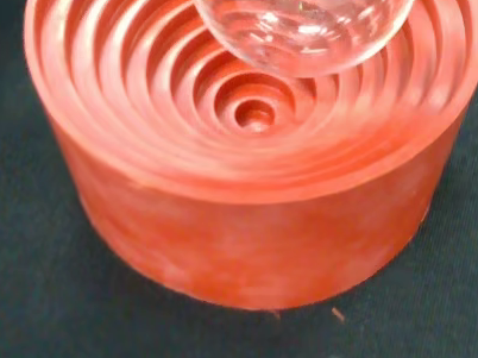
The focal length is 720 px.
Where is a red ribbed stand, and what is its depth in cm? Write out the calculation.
Position in the image: (251, 189)
Edges: (59, 140), (467, 107)
Span in pixels = √((467 − 59)² + (140 − 107)²) = 409 px
Real span ≈ 7.7 cm
Distance from the camera = focal length × real span / span in pixels = 720 × 7.7 / 409 = 13.6 cm
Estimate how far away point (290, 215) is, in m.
0.128
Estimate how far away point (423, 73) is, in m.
0.151
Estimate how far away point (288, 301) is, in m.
0.159
